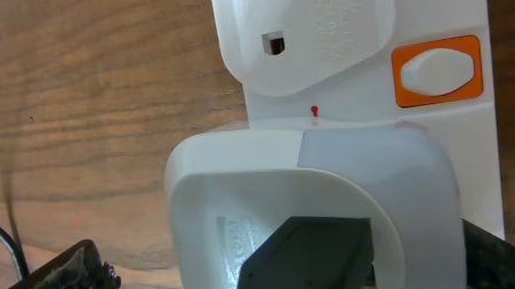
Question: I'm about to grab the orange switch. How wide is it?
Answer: 0.021 m.

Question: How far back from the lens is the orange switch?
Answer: 0.094 m.

